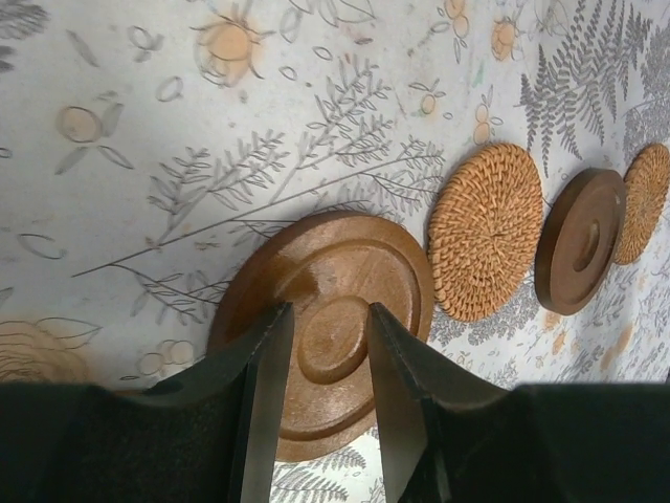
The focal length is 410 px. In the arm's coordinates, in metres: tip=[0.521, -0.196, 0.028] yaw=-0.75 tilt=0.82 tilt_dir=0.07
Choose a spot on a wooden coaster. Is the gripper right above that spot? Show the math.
Wooden coaster: at (580, 238)
Spot straight below the gripper: (314, 300)
Offset right in the image ≈ 0.222 m
Offset up in the image ≈ -0.011 m (measured in the arm's xy plane; from this camera angle, the point appears above the landing spot)
Image right, in the arm's axes = (cos(yaw), sin(yaw)) = (cos(-0.75), sin(-0.75)) = (0.732, -0.682)
Image up, in the arm's axes = (-sin(yaw), cos(yaw)) = (0.682, 0.732)
Move = offset right × image right + offset up × image up = 0.222 × (0.732, -0.682) + (-0.011) × (0.682, 0.732) = (0.155, -0.159) m
Goal = tip + move = (0.521, -0.196) + (0.155, -0.159) = (0.676, -0.355) m
Length of the move = √(0.155² + (-0.159)²) = 0.222 m
Lined up (within 0.02 m)? 0.222 ≥ 0.02, so no
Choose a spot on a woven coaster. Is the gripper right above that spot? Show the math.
Woven coaster: at (485, 227)
Spot straight below the gripper: (314, 300)
Offset right in the image ≈ 0.111 m
Offset up in the image ≈ 0.012 m
Image right, in the arm's axes = (cos(yaw), sin(yaw)) = (cos(-0.75), sin(-0.75)) = (0.732, -0.682)
Image up, in the arm's axes = (-sin(yaw), cos(yaw)) = (0.682, 0.732)
Move = offset right × image right + offset up × image up = 0.111 × (0.732, -0.682) + 0.012 × (0.682, 0.732) = (0.089, -0.067) m
Goal = tip + move = (0.521, -0.196) + (0.089, -0.067) = (0.610, -0.263) m
Length of the move = √(0.089² + (-0.067)²) = 0.111 m
Lined up (within 0.02 m)? 0.111 ≥ 0.02, so no
